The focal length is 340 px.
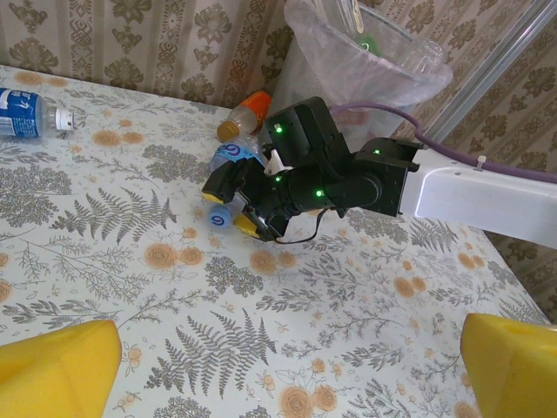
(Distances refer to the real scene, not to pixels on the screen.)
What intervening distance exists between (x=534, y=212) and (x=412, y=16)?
1.955ft

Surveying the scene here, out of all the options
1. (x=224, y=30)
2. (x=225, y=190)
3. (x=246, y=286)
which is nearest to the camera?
(x=225, y=190)

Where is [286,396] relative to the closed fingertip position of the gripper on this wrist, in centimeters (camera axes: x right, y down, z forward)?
(0.4, 18.7, 30.5)

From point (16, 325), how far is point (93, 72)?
47.4 centimetres

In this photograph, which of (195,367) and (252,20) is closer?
(195,367)

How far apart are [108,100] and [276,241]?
0.40 metres

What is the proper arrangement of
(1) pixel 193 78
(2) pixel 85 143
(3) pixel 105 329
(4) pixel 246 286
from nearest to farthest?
(3) pixel 105 329, (4) pixel 246 286, (2) pixel 85 143, (1) pixel 193 78

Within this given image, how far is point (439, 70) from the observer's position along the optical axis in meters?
0.55

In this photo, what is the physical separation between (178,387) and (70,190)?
30.3 centimetres

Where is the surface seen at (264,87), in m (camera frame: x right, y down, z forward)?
(-0.039, -0.271, 0.751)

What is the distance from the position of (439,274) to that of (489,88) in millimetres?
562

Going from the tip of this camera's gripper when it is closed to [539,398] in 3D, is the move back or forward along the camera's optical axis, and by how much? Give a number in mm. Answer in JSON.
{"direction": "back", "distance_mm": 26}

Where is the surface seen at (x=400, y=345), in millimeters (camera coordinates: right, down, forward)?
(180, 205, 509)

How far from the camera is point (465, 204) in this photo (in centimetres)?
31.3

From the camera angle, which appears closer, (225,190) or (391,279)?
(225,190)

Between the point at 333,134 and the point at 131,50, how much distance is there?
0.46 meters

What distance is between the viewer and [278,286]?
0.49 metres

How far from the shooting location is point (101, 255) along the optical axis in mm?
424

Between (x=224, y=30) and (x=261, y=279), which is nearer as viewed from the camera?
(x=261, y=279)

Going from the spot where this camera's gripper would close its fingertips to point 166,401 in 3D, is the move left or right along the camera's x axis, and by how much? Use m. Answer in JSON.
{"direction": "left", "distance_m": 0.121}

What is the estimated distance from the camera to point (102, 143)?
1.781 feet

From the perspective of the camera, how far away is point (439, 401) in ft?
1.54

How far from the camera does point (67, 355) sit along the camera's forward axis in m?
0.07

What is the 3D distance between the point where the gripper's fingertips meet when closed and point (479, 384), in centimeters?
5.1

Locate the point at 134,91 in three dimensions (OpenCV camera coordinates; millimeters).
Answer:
(-289, -233, 662)

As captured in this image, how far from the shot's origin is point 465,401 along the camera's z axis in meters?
0.49

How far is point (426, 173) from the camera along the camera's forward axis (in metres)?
0.31
